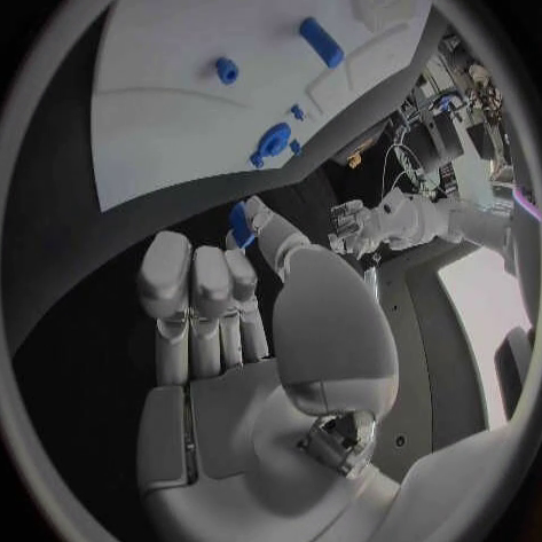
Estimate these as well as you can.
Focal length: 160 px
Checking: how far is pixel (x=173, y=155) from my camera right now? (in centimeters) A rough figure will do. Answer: About 12 centimeters
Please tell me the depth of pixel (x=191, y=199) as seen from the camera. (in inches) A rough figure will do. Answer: About 9 inches
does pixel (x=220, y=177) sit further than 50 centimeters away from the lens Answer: No
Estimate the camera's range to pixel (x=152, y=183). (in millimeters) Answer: About 132 millimeters
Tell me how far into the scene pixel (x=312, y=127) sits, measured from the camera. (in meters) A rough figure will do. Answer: About 0.26 meters
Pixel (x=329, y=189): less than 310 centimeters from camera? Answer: Yes
